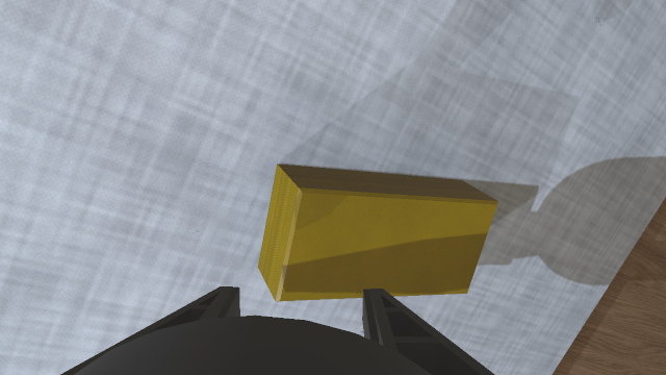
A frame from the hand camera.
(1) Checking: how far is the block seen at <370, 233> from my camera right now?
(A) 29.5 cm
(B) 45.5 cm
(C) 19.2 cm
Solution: (C) 19.2 cm
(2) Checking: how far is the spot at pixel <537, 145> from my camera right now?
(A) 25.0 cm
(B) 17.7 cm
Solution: (A) 25.0 cm
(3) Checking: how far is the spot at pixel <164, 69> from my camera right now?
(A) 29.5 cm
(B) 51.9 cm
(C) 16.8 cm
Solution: (C) 16.8 cm
